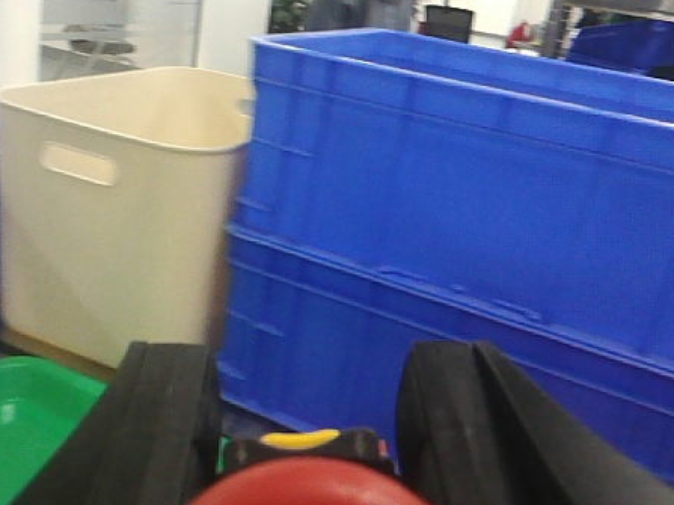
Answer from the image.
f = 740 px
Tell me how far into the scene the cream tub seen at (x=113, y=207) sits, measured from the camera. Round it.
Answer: Approx. 25 in.
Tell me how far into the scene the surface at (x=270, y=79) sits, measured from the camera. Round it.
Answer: Approx. 23 in.
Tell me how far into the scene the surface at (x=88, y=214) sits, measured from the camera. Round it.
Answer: Approx. 25 in.
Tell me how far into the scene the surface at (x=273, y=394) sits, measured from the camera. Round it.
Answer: Approx. 26 in.
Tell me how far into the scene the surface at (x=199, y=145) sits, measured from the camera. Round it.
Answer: Approx. 38 in.
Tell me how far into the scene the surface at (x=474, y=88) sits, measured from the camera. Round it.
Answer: Approx. 20 in.
